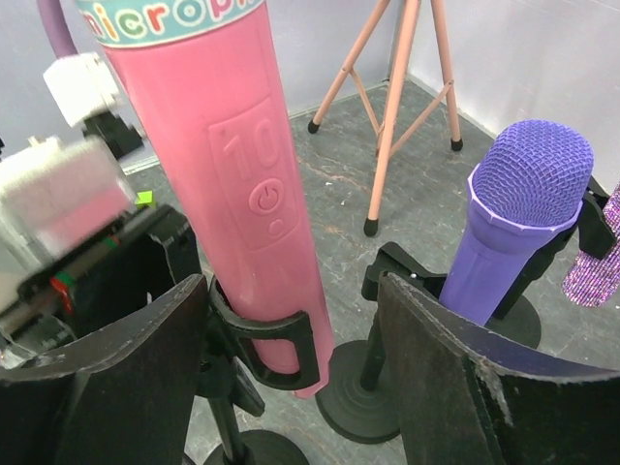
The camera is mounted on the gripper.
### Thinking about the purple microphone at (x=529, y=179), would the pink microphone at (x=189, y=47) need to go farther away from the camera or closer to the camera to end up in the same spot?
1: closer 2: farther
2: farther

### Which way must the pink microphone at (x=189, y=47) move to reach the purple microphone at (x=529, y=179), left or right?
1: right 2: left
1: right

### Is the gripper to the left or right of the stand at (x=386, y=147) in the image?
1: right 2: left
2: left

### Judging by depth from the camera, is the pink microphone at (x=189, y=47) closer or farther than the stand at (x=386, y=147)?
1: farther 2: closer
2: closer

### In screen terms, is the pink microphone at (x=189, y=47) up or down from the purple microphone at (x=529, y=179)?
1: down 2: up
2: up

